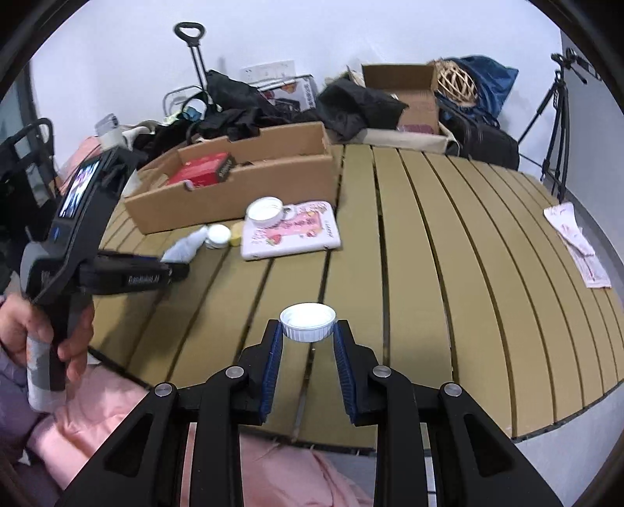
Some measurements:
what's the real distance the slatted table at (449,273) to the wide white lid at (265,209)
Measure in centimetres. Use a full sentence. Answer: From the slatted table at (449,273) to the wide white lid at (265,209) it is 20.8 cm.
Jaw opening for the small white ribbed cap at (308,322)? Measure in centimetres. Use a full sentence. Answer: The small white ribbed cap at (308,322) is approximately 2.7 cm in width.
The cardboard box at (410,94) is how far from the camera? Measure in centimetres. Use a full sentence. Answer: From where the picture was taken, the cardboard box at (410,94) is about 50.5 cm away.
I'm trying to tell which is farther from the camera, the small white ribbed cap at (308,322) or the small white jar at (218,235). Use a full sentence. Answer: Between the small white ribbed cap at (308,322) and the small white jar at (218,235), the greater distance from the camera belongs to the small white jar.
